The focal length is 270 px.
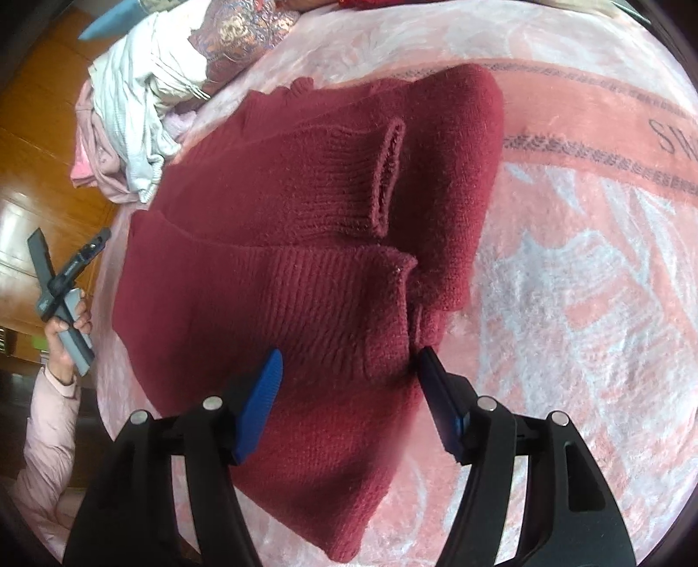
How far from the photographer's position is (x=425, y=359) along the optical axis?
4.18 inches

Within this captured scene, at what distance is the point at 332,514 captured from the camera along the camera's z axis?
10.5 centimetres

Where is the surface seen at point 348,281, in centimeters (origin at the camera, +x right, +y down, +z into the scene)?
(0.0, -0.2, 13.2)

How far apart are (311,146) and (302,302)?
122mm

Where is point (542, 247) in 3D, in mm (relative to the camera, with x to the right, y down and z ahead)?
(105, -21, 118)

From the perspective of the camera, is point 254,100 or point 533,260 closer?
point 533,260

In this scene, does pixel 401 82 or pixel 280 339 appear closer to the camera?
pixel 280 339

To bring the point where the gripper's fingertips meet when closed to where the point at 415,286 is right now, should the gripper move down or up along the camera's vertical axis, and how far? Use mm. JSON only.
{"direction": "up", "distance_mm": 36}

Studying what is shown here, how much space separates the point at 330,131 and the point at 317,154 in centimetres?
2.3

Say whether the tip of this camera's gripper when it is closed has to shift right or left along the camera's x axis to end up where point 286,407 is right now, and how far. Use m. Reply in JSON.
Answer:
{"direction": "left", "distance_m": 0.035}

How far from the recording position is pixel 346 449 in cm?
11.6

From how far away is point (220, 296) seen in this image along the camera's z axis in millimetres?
178

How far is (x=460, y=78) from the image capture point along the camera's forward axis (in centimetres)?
12.2

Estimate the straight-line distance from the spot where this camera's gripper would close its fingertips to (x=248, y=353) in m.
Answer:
0.068

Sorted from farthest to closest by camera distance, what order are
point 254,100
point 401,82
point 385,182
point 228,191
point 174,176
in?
1. point 174,176
2. point 254,100
3. point 228,191
4. point 401,82
5. point 385,182

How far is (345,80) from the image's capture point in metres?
0.240

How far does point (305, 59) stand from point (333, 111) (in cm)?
25.1

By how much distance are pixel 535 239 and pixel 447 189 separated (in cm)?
5.9

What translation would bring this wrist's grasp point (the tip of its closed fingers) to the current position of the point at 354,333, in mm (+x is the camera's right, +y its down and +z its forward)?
(1, -15, -6)

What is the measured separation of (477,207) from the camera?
116mm

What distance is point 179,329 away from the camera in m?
0.195

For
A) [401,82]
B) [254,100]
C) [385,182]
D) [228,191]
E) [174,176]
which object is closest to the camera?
[385,182]

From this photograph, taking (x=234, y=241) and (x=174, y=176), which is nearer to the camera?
(x=234, y=241)

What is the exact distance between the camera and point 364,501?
0.345 ft

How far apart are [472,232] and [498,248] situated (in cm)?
2.9

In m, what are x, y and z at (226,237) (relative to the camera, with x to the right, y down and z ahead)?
(-0.102, -0.041, 0.204)

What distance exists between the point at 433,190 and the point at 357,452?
0.137m
